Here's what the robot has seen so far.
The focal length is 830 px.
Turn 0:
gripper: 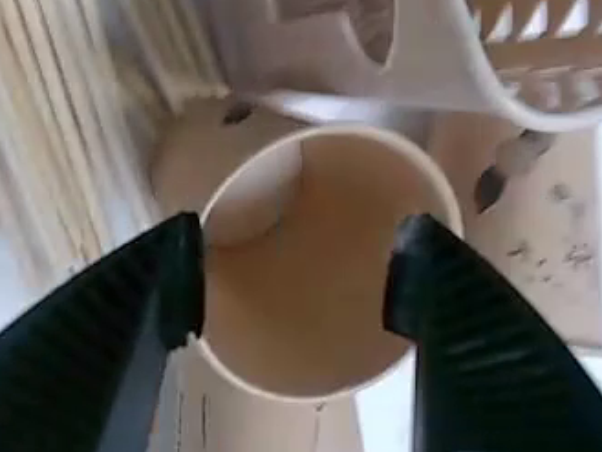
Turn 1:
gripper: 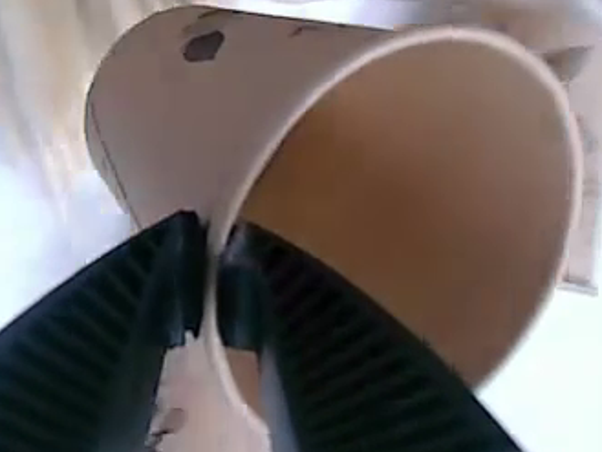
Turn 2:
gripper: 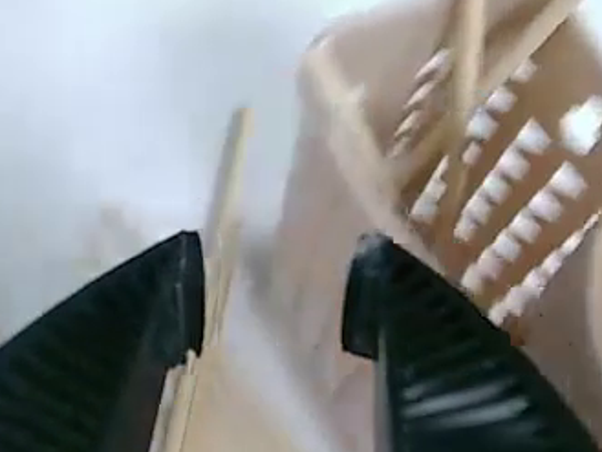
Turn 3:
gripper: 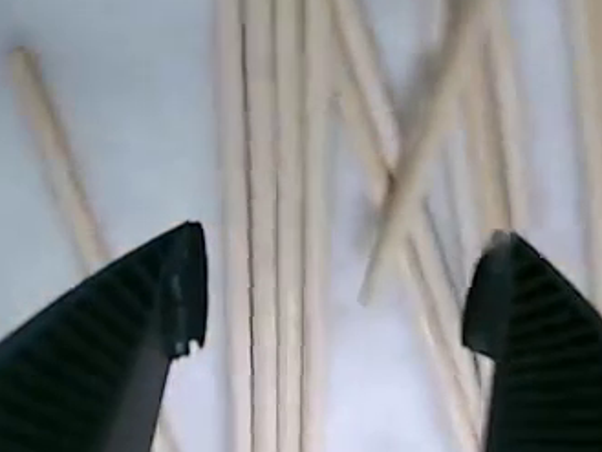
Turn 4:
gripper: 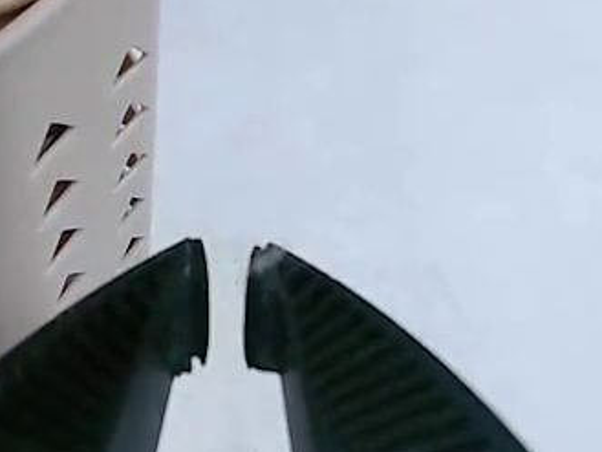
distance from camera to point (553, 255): 12.4 inches.
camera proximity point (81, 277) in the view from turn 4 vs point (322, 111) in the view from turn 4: Point (81, 277) in the view from turn 4.
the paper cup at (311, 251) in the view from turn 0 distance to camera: 10.2 inches.
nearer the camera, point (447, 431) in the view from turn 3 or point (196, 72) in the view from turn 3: Point (196, 72) in the view from turn 3.
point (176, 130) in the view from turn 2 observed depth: 13.9 inches.
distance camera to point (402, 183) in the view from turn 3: 7.4 inches.
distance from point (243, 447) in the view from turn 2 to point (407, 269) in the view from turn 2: 7.8 inches.
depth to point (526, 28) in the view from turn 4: 15.4 inches.
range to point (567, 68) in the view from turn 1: 12.4 inches.
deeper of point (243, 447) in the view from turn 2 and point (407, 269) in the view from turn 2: Point (243, 447) in the view from turn 2.
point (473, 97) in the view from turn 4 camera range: 14.2 inches.
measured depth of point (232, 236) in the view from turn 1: 5.2 inches.
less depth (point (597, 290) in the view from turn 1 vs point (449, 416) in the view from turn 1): Point (449, 416) in the view from turn 1.
